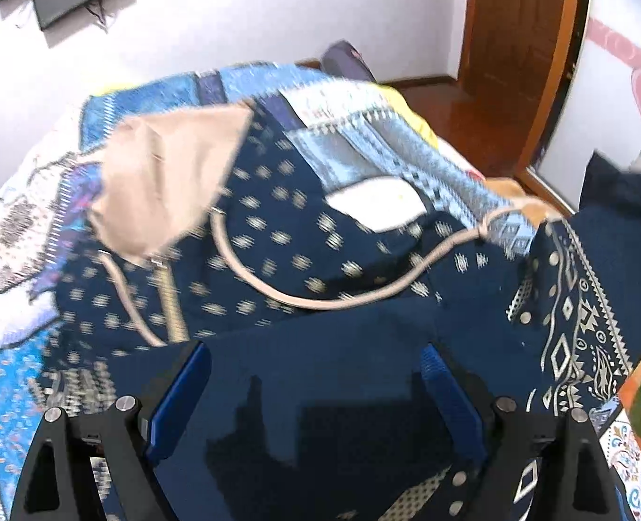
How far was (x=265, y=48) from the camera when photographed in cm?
109.1

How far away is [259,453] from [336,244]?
140 mm

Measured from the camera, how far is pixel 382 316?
17.9 centimetres

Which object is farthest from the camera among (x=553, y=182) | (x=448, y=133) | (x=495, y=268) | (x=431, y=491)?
(x=448, y=133)

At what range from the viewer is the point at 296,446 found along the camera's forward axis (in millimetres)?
139

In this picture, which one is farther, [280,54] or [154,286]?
[280,54]

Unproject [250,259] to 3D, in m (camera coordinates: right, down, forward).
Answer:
(-0.050, -0.001, 0.207)

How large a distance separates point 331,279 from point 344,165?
0.12 m

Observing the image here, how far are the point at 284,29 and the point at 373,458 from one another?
1.53 m

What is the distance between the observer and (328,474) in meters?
0.13

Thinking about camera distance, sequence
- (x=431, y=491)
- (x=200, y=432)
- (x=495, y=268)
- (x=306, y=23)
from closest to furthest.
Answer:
(x=431, y=491), (x=200, y=432), (x=495, y=268), (x=306, y=23)

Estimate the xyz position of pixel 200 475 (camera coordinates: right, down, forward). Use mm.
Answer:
(-73, 131, 129)

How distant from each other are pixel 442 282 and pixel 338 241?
7.8 centimetres

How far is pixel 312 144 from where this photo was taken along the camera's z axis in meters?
0.30

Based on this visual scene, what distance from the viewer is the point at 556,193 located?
2.994 feet

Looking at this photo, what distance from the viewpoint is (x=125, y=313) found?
0.19 metres

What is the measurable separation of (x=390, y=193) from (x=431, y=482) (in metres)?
0.21

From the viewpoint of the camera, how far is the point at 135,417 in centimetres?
5.8

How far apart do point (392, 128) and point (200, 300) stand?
28.3 centimetres

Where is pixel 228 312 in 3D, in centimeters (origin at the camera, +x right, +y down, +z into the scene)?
(-6.4, 3.6, 19.1)

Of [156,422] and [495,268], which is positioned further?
[495,268]

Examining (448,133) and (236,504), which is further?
(448,133)

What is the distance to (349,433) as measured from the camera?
14.0 centimetres
